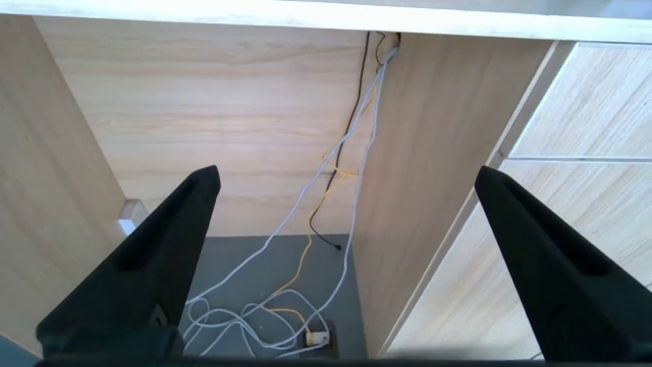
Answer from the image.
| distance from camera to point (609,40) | 282 mm. |
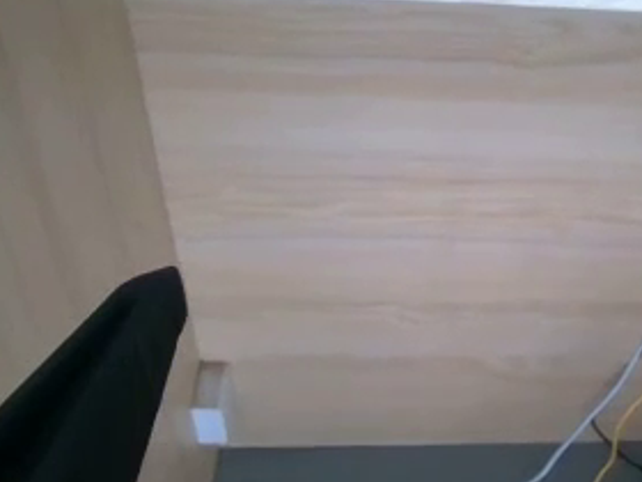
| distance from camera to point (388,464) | 1185 mm. |
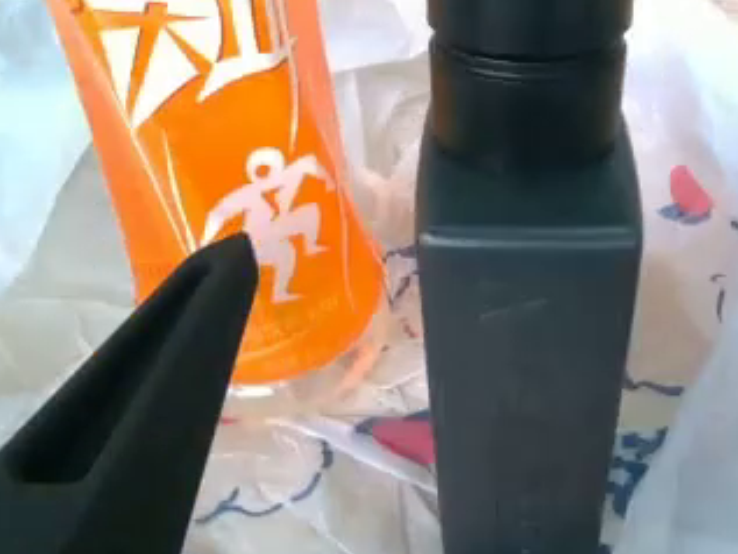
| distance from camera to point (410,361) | 220 mm. |
